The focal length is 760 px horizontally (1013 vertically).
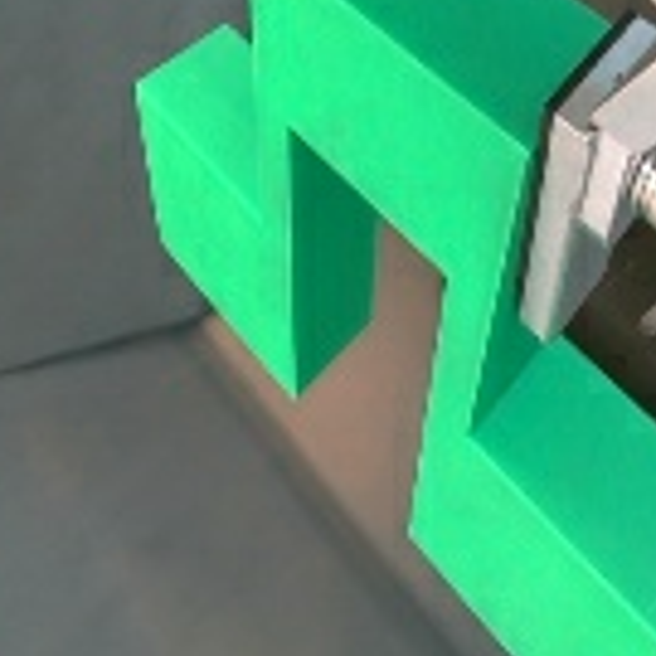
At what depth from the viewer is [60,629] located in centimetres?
46.1

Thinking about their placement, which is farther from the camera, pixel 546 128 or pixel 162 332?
pixel 162 332

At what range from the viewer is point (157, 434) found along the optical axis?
1.692 ft

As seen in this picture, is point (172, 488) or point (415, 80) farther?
point (172, 488)

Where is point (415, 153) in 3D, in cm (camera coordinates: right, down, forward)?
(1.5, -2.2, 12.5)

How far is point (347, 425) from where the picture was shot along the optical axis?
48.0 centimetres

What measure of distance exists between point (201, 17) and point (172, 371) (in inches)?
7.18

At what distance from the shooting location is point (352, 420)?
478mm

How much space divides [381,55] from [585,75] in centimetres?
3.4

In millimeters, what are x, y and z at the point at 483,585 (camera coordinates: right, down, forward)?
(34, 42, 162)

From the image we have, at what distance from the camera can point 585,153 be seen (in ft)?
0.321

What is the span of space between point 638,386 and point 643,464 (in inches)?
9.98

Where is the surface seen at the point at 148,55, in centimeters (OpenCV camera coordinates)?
(-11.0, -12.6, 47.4)

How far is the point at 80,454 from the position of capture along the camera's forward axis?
509mm

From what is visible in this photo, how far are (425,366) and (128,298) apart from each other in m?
0.209

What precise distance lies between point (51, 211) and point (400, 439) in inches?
9.86

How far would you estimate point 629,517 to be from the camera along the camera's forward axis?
0.140 meters

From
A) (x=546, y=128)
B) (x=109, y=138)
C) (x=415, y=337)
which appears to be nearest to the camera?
(x=546, y=128)

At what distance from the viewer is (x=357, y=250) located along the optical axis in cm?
18.9

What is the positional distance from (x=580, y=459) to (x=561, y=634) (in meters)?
0.026

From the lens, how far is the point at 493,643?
0.432 m

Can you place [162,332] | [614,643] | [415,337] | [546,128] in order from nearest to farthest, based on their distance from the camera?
1. [546,128]
2. [614,643]
3. [415,337]
4. [162,332]

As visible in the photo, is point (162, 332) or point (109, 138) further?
point (162, 332)
